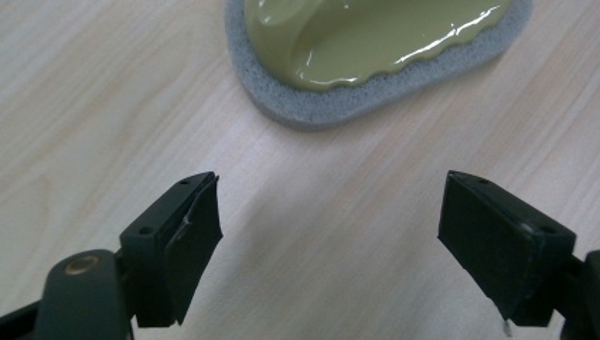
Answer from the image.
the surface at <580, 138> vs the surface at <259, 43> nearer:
the surface at <259, 43>
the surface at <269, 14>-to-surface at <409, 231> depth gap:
3 centimeters
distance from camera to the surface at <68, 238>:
14 centimeters
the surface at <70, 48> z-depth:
15 centimeters
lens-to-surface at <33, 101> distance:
14 centimeters
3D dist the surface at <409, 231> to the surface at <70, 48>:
19 centimeters
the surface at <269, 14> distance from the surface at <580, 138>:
16 centimeters
